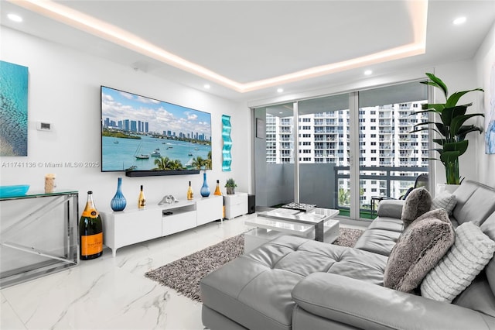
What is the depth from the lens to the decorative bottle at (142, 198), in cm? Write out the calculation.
Opposite edges: (142, 184), (140, 208)
Real span across the line of sight ~ 33.0 cm
Span in the image = sqrt((142 - 140)**2 + (208 - 184)**2) = 24 px
Focal length ~ 240 px
Depth = focal length * real span / span in the image = 240 * 33.0 / 24 = 330.0 cm
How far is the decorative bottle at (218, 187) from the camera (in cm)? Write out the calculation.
Opposite edges: (217, 179), (217, 195)
Real span across the line of sight ~ 31.1 cm
Span in the image = 195 - 179 = 16 px
Depth = focal length * real span / span in the image = 240 * 31.1 / 16 = 466.5 cm
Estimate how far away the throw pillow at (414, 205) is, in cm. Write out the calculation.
Opposite edges: (401, 218), (431, 196)
Real span across the line of sight ~ 33.9 cm
Span in the image = sqrt((431 - 401)**2 + (218 - 196)**2) = 37 px
Depth = focal length * real span / span in the image = 240 * 33.9 / 37 = 219.9 cm
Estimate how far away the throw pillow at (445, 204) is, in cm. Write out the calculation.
Opposite edges: (433, 199), (455, 205)
Real span across the line of sight ~ 21.4 cm
Span in the image = sqrt((455 - 433)**2 + (205 - 199)**2) = 23 px
Depth = focal length * real span / span in the image = 240 * 21.4 / 23 = 223.3 cm
